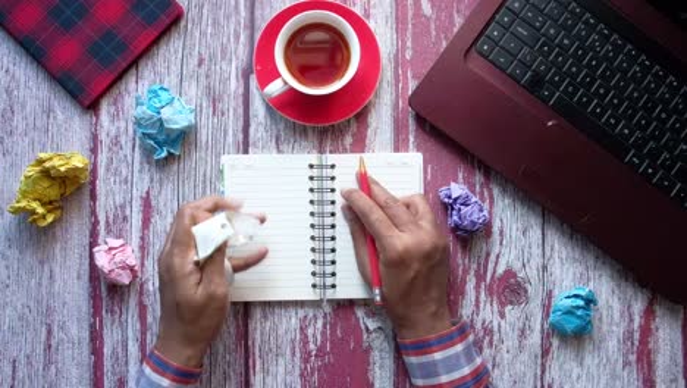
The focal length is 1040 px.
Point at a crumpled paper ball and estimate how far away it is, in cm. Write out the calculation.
Location: (49, 185)
Opposite edges: (18, 213), (78, 153)
Apparent span = √((78 − 18)² + (213 − 153)²) = 85 px
Actual span ≈ 9.1 cm
Distance from the camera = focal length × actual span / apparent span = 1040 × 9.1 / 85 = 111.3 cm
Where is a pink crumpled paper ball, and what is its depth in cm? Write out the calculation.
Location: (116, 262)
Opposite edges: (103, 244), (131, 279)
Apparent span = √((131 − 103)² + (279 − 244)²) = 45 px
Actual span ≈ 4.8 cm
Distance from the camera = focal length × actual span / apparent span = 1040 × 4.8 / 45 = 110.9 cm
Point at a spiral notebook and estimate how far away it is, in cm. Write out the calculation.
Location: (309, 219)
Opposite edges: (232, 299), (376, 153)
Apparent span = √((376 − 232)² + (299 − 153)²) = 205 px
Actual span ≈ 22.1 cm
Distance from the camera = focal length × actual span / apparent span = 1040 × 22.1 / 205 = 112.1 cm
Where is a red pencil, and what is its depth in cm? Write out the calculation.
Location: (370, 238)
Opposite edges: (361, 156), (379, 304)
Apparent span = √((379 − 361)² + (304 − 156)²) = 149 px
Actual span ≈ 15.9 cm
Distance from the camera = focal length × actual span / apparent span = 1040 × 15.9 / 149 = 111.0 cm
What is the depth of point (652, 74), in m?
1.095
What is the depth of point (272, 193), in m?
1.127
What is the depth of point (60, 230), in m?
1.137
